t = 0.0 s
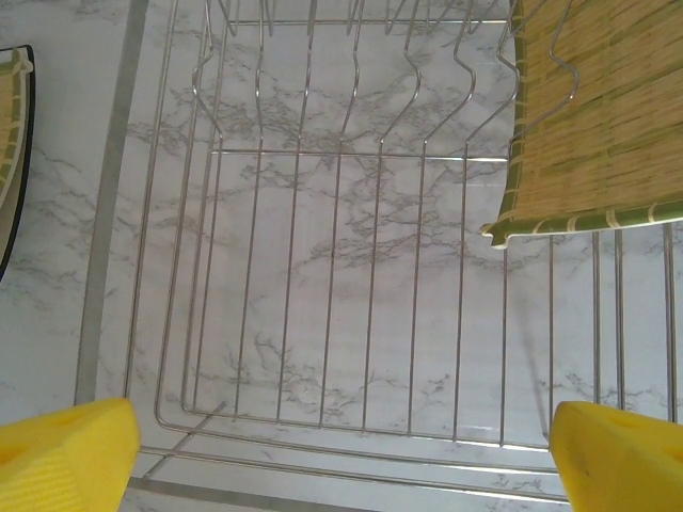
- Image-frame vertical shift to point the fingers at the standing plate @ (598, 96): up
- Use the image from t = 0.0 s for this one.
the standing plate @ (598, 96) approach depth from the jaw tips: 191 mm
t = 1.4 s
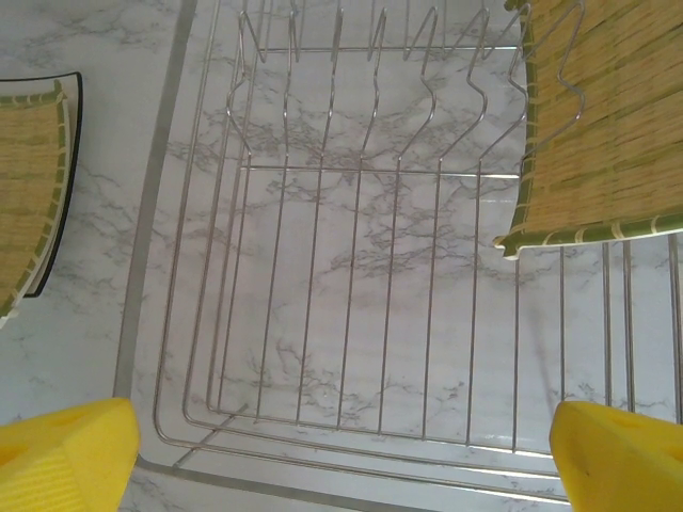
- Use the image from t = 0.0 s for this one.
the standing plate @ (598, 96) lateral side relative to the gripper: right
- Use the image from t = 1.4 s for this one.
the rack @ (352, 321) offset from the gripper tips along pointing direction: 215 mm
